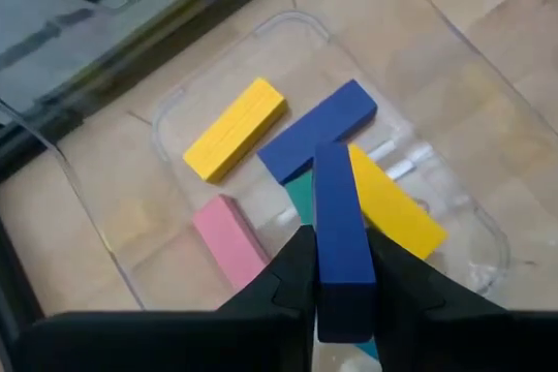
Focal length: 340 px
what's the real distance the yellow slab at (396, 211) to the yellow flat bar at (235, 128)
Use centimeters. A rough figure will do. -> 11 cm
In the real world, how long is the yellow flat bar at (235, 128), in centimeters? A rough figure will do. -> 7 cm
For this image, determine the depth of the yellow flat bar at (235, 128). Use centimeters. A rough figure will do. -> 21 cm
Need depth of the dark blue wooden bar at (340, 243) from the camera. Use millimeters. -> 88 mm
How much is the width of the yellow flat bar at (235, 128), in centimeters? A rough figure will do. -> 3 cm
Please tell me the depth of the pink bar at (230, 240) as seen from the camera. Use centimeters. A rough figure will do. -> 20 cm
